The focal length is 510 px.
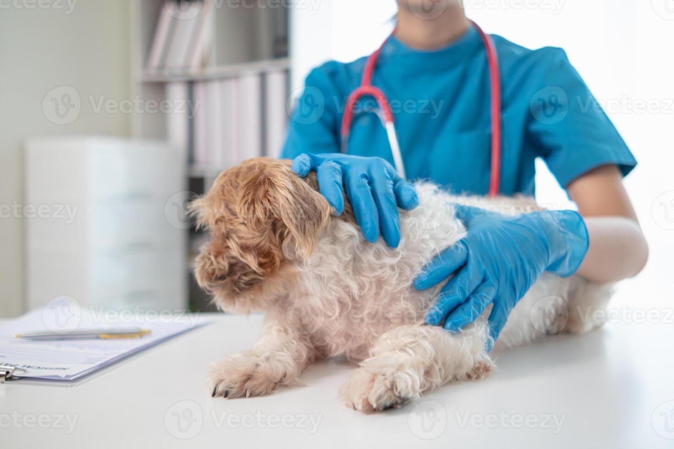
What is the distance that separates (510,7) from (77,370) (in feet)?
7.61

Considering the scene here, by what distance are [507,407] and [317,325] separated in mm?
353

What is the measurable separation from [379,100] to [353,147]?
16 centimetres

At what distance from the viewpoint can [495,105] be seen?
1436 millimetres

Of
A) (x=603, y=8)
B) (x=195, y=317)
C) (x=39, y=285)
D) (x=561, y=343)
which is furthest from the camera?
(x=39, y=285)

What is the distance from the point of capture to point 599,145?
1.31 m

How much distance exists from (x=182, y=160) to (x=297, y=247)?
2.56 metres

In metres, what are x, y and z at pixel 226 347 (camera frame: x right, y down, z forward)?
(-0.23, 0.26, 1.05)

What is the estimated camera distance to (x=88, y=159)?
8.33 ft

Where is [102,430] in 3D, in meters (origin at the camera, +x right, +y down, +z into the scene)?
(-0.30, 0.27, 0.66)

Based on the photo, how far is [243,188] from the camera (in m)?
0.81

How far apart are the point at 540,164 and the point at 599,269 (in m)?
1.57

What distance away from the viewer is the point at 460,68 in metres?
1.51

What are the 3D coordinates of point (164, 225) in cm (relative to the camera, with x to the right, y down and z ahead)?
(-105, 0, 307)

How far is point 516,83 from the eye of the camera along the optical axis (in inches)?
57.6

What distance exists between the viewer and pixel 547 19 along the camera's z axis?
236 centimetres

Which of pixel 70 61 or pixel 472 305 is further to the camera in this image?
pixel 70 61

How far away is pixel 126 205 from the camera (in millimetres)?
2797

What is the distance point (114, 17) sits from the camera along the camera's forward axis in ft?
10.7

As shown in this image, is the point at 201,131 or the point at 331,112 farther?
the point at 201,131

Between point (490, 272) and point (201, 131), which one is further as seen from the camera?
point (201, 131)

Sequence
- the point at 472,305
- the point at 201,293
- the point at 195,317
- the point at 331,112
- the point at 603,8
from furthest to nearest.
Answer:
the point at 201,293 → the point at 603,8 → the point at 331,112 → the point at 195,317 → the point at 472,305

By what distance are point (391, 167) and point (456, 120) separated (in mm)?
642
